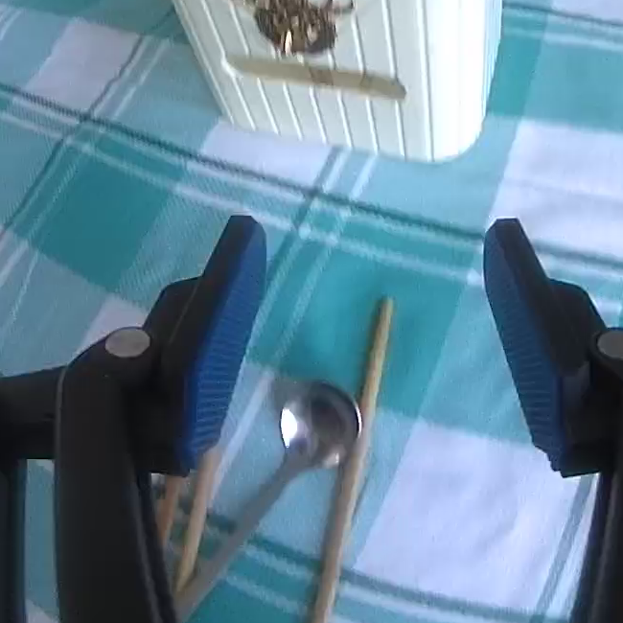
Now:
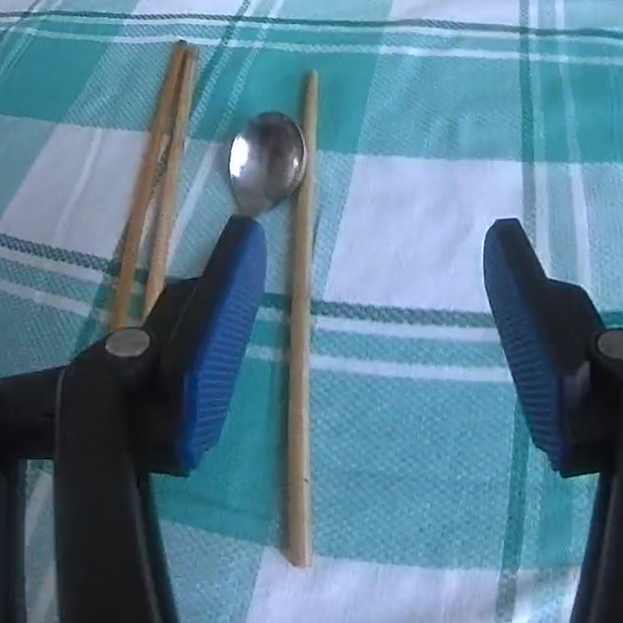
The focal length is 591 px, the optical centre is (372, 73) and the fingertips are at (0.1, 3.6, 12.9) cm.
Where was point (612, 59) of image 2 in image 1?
out of view
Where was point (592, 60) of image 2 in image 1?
out of view
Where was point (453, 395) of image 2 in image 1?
out of view
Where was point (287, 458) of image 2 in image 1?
out of view
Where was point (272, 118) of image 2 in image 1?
[329, 393]
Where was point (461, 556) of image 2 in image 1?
out of view
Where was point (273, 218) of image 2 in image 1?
[319, 476]
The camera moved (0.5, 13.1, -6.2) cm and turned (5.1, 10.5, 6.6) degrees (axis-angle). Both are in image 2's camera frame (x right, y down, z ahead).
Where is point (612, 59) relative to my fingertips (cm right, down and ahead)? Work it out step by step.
In image 1: out of view, so can't triangulate
Depth ≈ 30.8 cm
Right of the camera ≈ 13.3 cm
Down from the camera ≈ -0.8 cm
From the fingertips = (right, down, depth) - fingertips = (13.3, -0.8, 30.8) - (0.1, 3.6, 12.9) = (13.2, -4.4, 17.9) cm
Between the fingers? no
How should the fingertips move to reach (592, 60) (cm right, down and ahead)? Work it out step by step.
In image 1: out of view, so can't triangulate
Depth ≈ 30.9 cm
Right of the camera ≈ 12.1 cm
Down from the camera ≈ -0.7 cm
From the fingertips = (right, down, depth) - fingertips = (12.1, -0.7, 30.9) - (0.1, 3.6, 12.9) = (12.0, -4.3, 18.0) cm
Between the fingers? no
